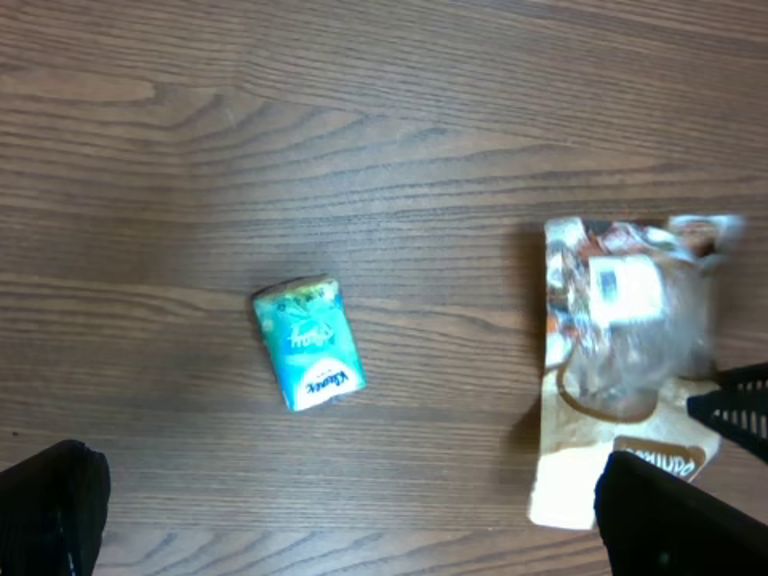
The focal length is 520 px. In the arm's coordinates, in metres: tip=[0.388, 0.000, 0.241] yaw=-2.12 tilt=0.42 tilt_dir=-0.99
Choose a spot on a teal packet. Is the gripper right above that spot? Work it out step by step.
Teal packet: pixel (301, 314)
Spot straight below the gripper: (277, 319)
Gap right in the image ≈ 0.013 m
Gap up in the image ≈ 0.003 m
Image right, in the arm's axes = (cos(yaw), sin(yaw)) = (cos(-2.12), sin(-2.12)) = (-0.522, -0.853)
Image up, in the arm's axes = (-sin(yaw), cos(yaw)) = (0.853, -0.522)
Move = gap right × image right + gap up × image up = 0.013 × (-0.522, -0.853) + 0.003 × (0.853, -0.522) = (-0.004, -0.013) m
New position = tip + move = (0.388, 0.000) + (-0.004, -0.013) = (0.384, -0.013) m
Length of the move = √((-0.004)² + (-0.013)²) = 0.014 m
Lined up (within 0.02 m)? 0.014 < 0.02, so yes
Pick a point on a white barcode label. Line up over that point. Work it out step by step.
White barcode label: pixel (628, 296)
Spot straight below the gripper: (277, 319)
Gap right in the image ≈ 0.230 m
Gap up in the image ≈ 0.013 m
Image right, in the arm's axes = (cos(yaw), sin(yaw)) = (cos(-2.12), sin(-2.12)) = (-0.522, -0.853)
Image up, in the arm's axes = (-sin(yaw), cos(yaw)) = (0.853, -0.522)
Move = gap right × image right + gap up × image up = 0.230 × (-0.522, -0.853) + 0.013 × (0.853, -0.522) = (-0.109, -0.203) m
New position = tip + move = (0.388, 0.000) + (-0.109, -0.203) = (0.279, -0.203) m
Length of the move = √((-0.109)² + (-0.203)²) = 0.230 m
Lined up before the move (within 0.02 m)? 0.230 ≥ 0.02, so no
